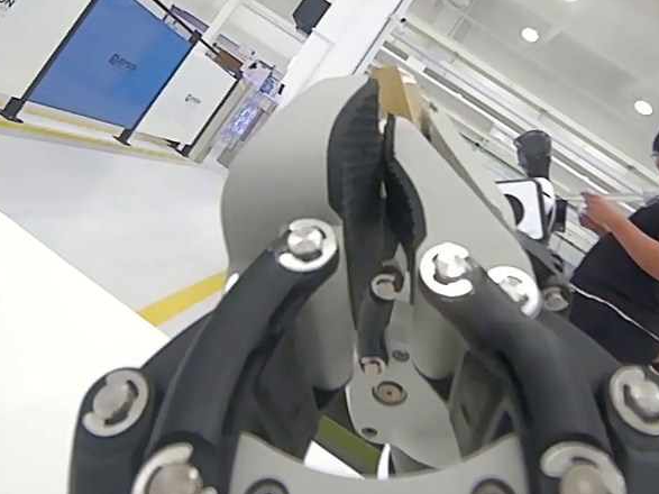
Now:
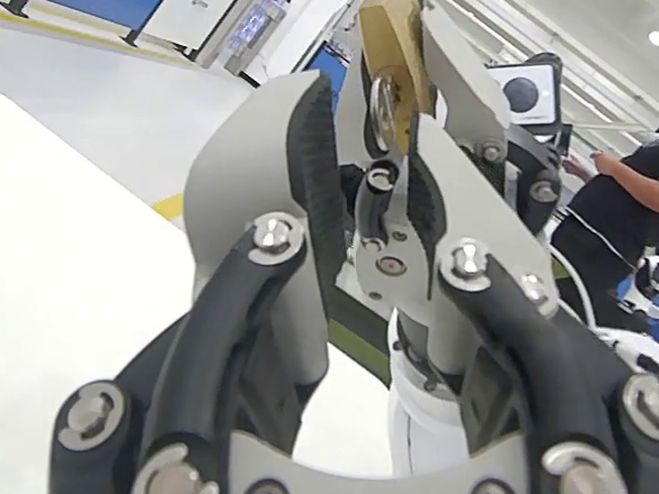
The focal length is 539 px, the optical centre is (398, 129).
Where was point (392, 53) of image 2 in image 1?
moved
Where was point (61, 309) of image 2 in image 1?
[46, 434]
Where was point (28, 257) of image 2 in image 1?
[14, 380]
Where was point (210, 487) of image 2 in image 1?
on the gripper
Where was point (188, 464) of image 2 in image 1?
on the gripper
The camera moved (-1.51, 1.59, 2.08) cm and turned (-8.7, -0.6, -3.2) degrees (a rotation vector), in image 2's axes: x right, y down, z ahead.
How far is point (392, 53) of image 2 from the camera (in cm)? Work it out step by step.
Same point in image 1: it moved, so can't triangulate
Estimated depth ≈ 16.8 cm
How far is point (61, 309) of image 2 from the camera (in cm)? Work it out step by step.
Same point in image 1: (46, 434)
Lens distortion: too large to triangulate
Estimated depth ≈ 39.6 cm
